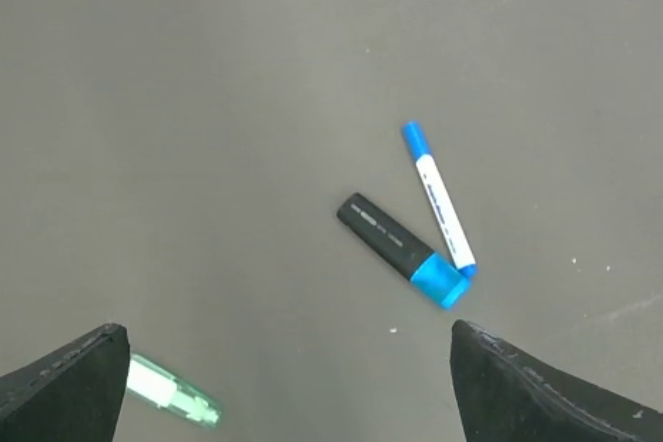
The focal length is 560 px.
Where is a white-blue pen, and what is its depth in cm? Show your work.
Position in the image: (461, 253)
Opposite edges: (408, 122), (470, 275)
Size in pixels = sqrt((470 - 408)^2 + (275 - 122)^2) = 165 px
Physical size: about 12.4 cm
Depth = focal length * physical size / size in pixels = 560 * 12.4 / 165 = 42.1 cm
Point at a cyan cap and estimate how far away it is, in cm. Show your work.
Position in the image: (435, 277)
Opposite edges: (421, 265), (458, 297)
Size in pixels = sqrt((458 - 421)^2 + (297 - 265)^2) = 49 px
Physical size: about 3.3 cm
Depth = focal length * physical size / size in pixels = 560 * 3.3 / 49 = 37.7 cm
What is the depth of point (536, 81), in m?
0.41
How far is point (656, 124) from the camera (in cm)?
38.5
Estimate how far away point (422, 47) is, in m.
0.44
